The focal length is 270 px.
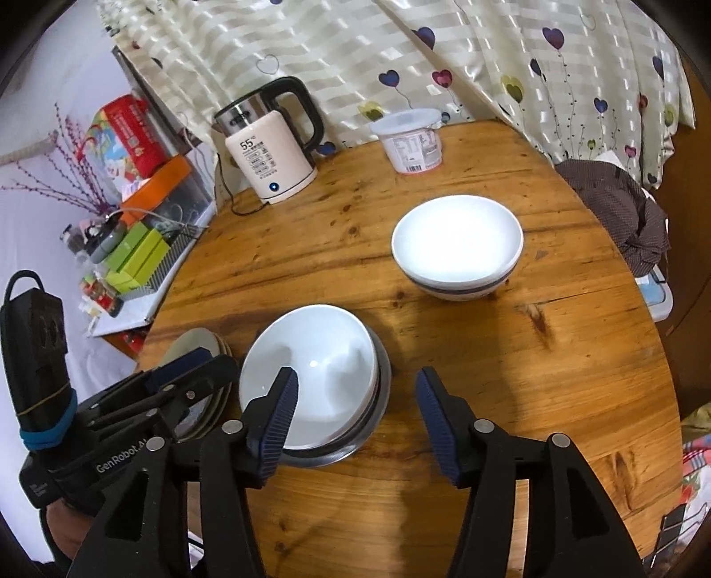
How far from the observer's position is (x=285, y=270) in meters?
0.369

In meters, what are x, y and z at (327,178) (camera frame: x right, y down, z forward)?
(-0.056, -0.254, 0.518)

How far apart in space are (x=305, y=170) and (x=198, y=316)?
1.165ft

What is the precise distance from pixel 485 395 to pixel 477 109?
2.125 feet

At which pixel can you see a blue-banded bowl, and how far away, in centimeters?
(458,247), 24.1 centimeters

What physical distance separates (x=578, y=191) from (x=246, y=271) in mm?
776

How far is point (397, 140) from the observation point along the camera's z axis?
35.4 centimetres

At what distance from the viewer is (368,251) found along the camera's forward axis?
0.330 m

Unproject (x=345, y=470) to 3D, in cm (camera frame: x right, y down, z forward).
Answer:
(-0.7, 13.3, 18.7)

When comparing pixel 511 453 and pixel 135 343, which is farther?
pixel 135 343

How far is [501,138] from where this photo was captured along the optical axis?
40.0 centimetres

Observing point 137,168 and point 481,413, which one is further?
point 137,168

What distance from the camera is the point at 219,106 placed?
493 mm

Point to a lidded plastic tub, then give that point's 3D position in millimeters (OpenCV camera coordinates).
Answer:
[411,142], at (84, -237, 352)

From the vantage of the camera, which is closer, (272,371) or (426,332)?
(272,371)

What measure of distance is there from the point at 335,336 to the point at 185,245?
64.4 centimetres

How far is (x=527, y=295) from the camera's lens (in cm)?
21.5

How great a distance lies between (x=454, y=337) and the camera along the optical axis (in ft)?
0.729

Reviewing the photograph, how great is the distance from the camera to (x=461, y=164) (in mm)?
382
